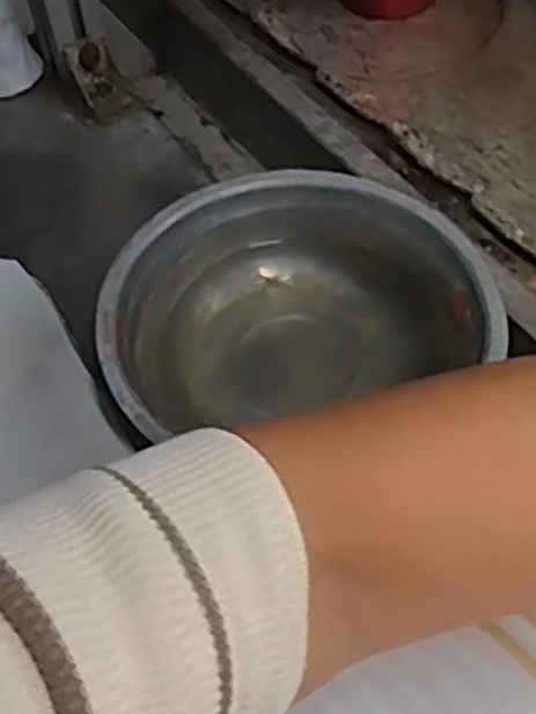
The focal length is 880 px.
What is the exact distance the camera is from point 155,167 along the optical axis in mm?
575

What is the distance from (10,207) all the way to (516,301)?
0.35 meters

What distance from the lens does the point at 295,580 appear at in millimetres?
232

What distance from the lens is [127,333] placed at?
1.510ft

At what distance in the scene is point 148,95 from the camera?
0.67 meters

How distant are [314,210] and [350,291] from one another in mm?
51

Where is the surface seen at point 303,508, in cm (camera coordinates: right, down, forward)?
(0.9, 4.0, 23.6)

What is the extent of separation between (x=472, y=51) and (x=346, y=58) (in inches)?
3.42

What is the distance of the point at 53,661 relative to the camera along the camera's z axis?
0.19 m

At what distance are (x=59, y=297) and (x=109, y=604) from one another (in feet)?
1.18

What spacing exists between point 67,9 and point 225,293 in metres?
0.25

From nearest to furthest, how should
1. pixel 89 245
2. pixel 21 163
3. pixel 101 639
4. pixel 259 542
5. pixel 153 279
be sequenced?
pixel 101 639, pixel 259 542, pixel 153 279, pixel 89 245, pixel 21 163

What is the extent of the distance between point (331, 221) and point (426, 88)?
152mm

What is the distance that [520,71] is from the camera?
59.6cm

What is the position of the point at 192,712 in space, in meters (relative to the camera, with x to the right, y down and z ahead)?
(-0.018, 0.082, 0.208)

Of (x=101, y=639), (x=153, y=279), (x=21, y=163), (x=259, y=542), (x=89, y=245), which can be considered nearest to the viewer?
(x=101, y=639)

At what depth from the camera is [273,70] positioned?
1.956 ft

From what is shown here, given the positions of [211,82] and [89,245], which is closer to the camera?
[89,245]

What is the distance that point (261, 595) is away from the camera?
0.736ft

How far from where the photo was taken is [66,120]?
62.1 cm

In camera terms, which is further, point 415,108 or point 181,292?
point 415,108

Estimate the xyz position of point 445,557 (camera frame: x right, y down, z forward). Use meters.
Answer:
(0.047, 0.053, 0.241)

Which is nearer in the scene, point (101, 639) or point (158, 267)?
point (101, 639)
